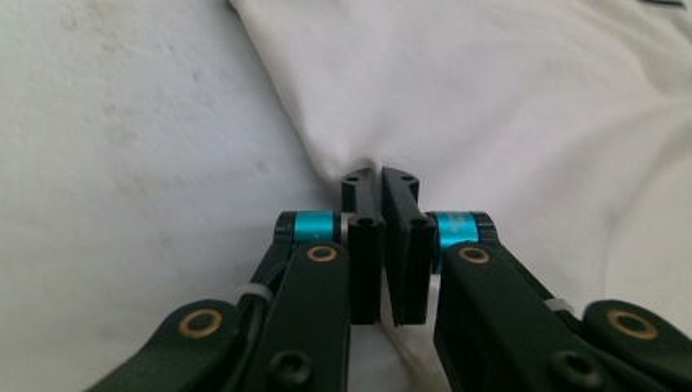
Find out if the surface at column 434, row 77 is farther than 400 millimetres from the camera no
Which of the surface at column 229, row 110 and the surface at column 84, row 182 is the camera farther from? Answer in a sentence. Ranking the surface at column 229, row 110 and the surface at column 84, row 182 by depth, the farther comes out as the surface at column 229, row 110.
Say the depth of the surface at column 296, row 271. Answer in a sentence. The surface at column 296, row 271 is at a depth of 68 millimetres.
